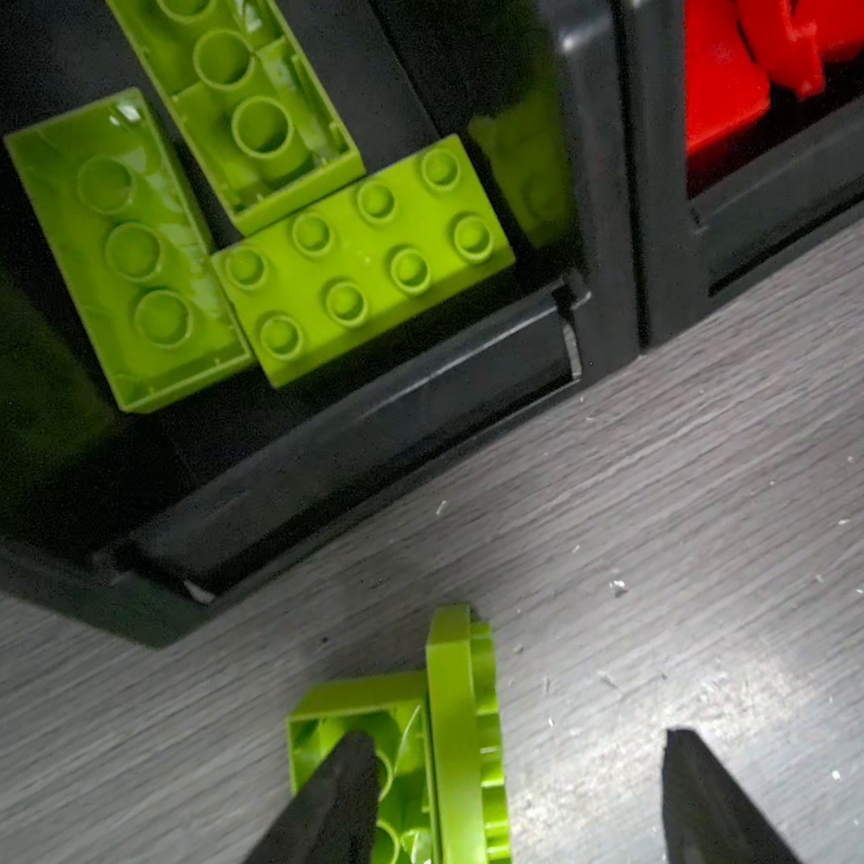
Dragging a cursor across the photo from the left edge to the right edge, which would it pass first, the lime green plastic brick @ (102,178) or the lime green lego @ (401,242)?
The lime green plastic brick
If the gripper were directly over the lime green plastic brick @ (102,178) but should be over the lime green lego @ (401,242), which way should it shift to correct the error, right or left?
Right
